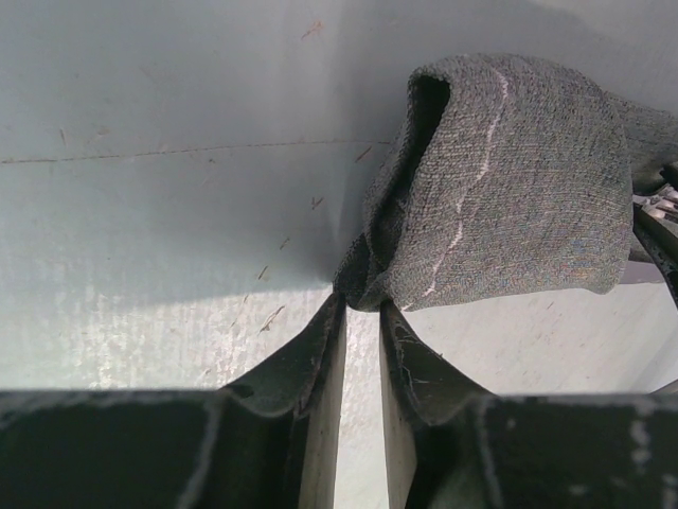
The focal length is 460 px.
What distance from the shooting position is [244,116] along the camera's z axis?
0.360ft

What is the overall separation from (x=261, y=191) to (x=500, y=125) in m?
0.064

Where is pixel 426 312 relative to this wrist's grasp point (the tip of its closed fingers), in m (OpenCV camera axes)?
(0.030, 0.007, 0.045)

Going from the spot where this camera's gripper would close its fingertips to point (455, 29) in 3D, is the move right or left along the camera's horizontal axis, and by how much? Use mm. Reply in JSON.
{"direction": "right", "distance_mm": 24}

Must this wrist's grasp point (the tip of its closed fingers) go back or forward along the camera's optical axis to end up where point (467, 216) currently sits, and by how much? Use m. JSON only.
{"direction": "back", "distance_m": 0.026}

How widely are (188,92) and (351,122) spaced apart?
43 mm

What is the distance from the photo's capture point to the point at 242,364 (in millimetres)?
157

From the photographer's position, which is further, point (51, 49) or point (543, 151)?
point (543, 151)

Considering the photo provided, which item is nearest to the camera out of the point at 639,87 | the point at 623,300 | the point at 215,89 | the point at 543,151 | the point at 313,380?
the point at 313,380

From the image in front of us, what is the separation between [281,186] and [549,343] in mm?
234

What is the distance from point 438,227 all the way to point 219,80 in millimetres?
63

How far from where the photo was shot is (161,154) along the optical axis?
0.105 meters

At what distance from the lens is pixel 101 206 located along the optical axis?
0.106 meters

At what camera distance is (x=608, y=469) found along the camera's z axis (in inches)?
1.16

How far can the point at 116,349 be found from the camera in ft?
0.424

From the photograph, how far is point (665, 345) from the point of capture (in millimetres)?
462

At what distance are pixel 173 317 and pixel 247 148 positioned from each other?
5.4 cm

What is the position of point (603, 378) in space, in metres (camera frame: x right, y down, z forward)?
(0.246, 0.115, 0.406)

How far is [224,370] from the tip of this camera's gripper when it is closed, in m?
0.051

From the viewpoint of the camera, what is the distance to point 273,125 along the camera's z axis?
0.375 feet

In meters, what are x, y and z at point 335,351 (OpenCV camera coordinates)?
(-0.001, 0.022, 0.104)

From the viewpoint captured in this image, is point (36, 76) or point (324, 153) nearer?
point (36, 76)

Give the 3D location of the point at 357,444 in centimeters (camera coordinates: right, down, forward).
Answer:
(1.0, 9.8, 23.3)

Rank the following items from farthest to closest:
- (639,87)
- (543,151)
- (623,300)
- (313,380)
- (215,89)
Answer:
1. (623,300)
2. (639,87)
3. (543,151)
4. (215,89)
5. (313,380)

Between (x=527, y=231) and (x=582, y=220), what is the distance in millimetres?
27

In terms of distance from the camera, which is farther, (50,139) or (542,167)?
(542,167)

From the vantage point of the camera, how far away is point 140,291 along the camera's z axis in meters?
0.123
